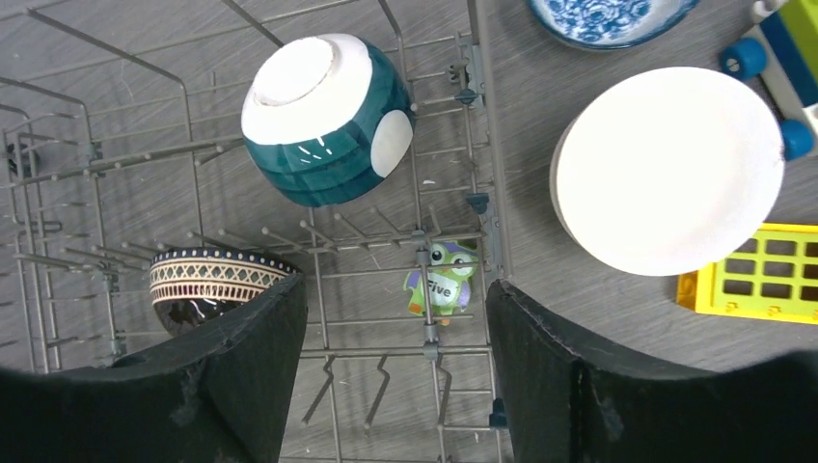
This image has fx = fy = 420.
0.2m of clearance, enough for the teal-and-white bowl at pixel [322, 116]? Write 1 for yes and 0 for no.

1

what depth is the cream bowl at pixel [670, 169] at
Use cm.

23.2cm

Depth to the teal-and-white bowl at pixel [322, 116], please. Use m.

0.229m

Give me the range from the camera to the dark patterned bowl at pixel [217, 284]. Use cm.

27.5cm

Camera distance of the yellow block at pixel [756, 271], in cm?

27.5cm

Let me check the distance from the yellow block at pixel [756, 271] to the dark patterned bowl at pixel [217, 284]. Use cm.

35.8cm

